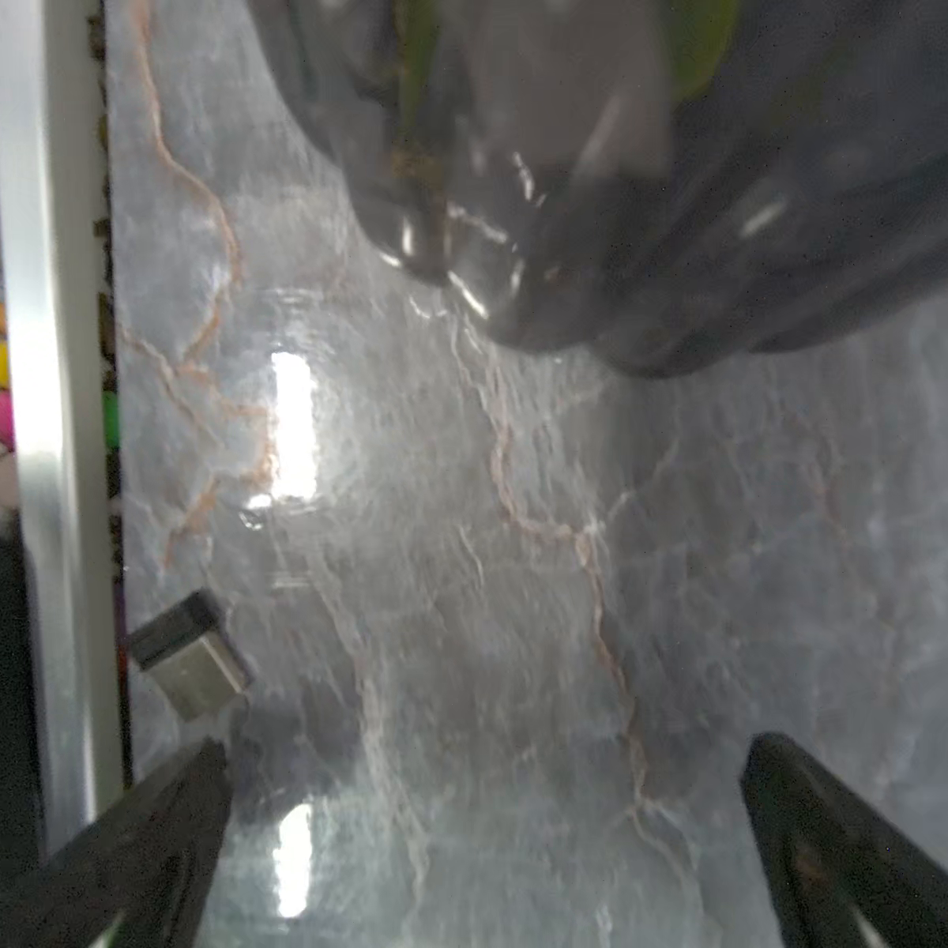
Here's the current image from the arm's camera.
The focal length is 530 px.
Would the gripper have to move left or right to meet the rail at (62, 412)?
Left
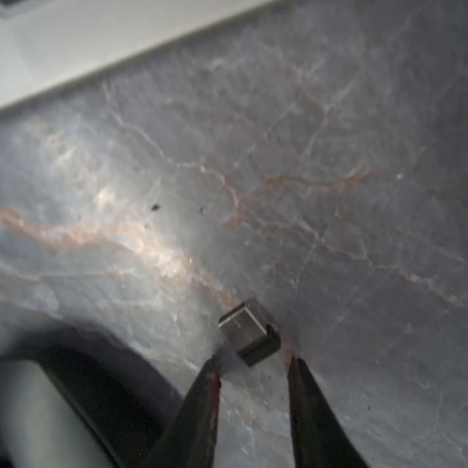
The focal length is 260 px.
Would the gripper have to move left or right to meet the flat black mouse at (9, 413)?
Left
